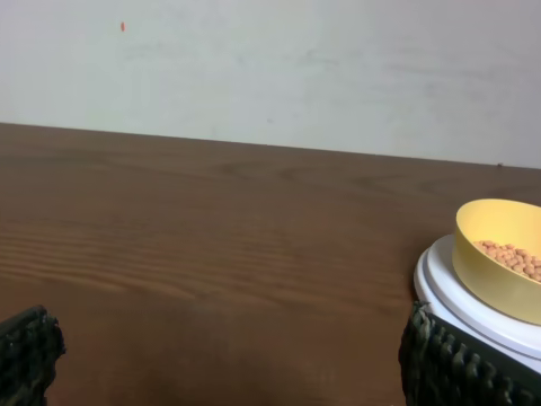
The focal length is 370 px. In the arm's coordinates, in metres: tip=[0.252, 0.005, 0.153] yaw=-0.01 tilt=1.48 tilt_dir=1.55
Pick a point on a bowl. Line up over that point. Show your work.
Bowl: at (513, 282)
Spot straight below the gripper: below the picture
Error right in the picture ≈ 0.202 m
Error up in the picture ≈ 0.124 m
Picture right, in the arm's axes = (cos(yaw), sin(yaw)) = (cos(-0.01), sin(-0.01)) = (1.000, -0.010)
Picture up, in the arm's axes = (-sin(yaw), cos(yaw)) = (0.010, 1.000)
Move = error right × picture right + error up × picture up = 0.202 × (1.000, -0.010) + 0.124 × (0.010, 1.000) = (0.203, 0.122) m
Goal = tip + move = (0.252, 0.005) + (0.203, 0.122) = (0.455, 0.127) m
Distance to move = √(0.203² + 0.122²) = 0.237 m
Lined up to begin with (within 0.02 m)? 0.237 ≥ 0.02, so no
